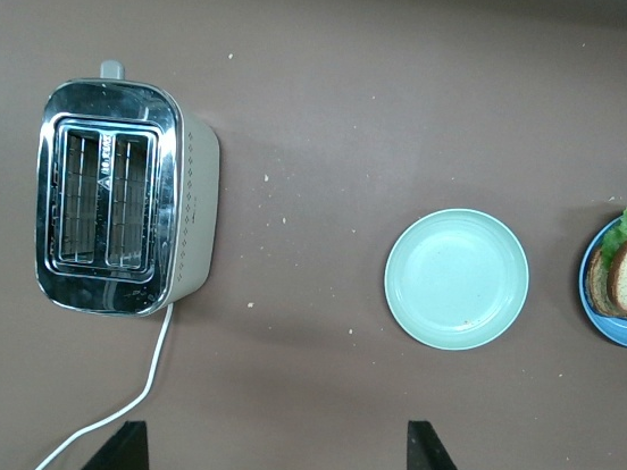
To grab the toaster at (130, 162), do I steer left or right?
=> left
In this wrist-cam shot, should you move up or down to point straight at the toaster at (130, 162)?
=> up
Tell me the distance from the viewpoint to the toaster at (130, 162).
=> around 47.8 cm
